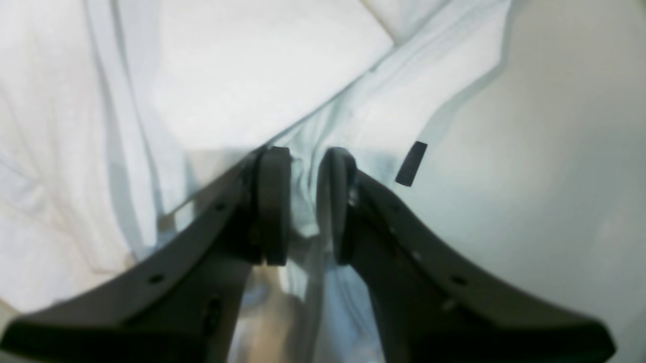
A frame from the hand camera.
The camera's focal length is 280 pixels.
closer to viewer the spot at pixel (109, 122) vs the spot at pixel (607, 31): the spot at pixel (109, 122)
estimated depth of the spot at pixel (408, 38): 115 millimeters
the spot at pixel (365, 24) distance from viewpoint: 112 millimeters
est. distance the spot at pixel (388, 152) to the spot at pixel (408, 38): 48 millimeters
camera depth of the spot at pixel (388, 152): 122 millimeters
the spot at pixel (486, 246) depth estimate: 152 millimeters
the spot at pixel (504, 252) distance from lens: 154 millimeters
